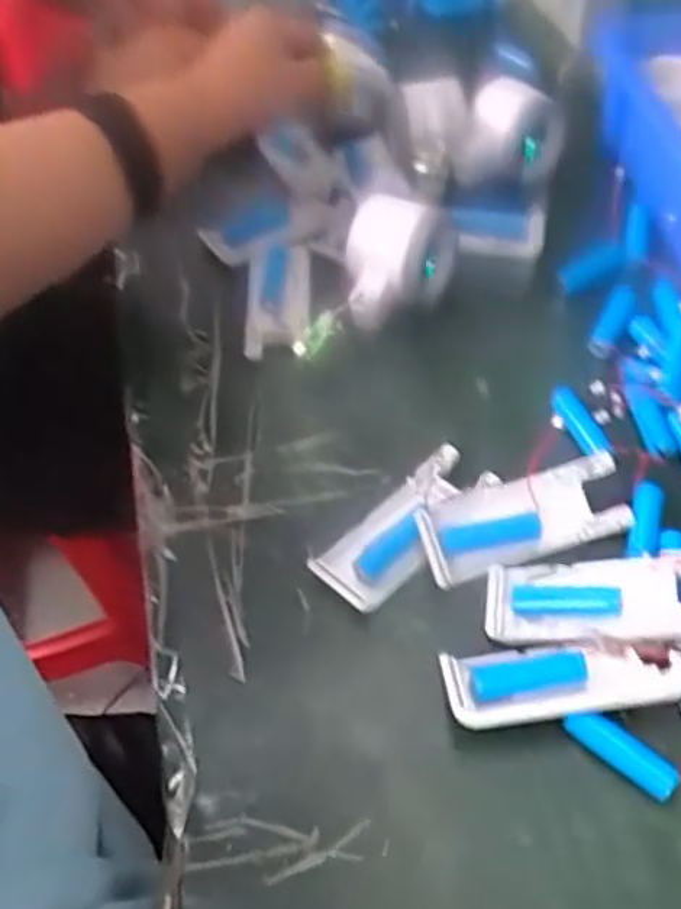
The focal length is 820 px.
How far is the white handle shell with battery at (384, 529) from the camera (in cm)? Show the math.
Edge pixels: (315, 576), (459, 454)
Actual size ≈ 9.7 cm
Size in pixels = √((459 − 315)² + (576 − 454)²) = 189 px
Depth = focal length × actual size / size in pixels = 820 × 9.7 / 189 = 42.1 cm
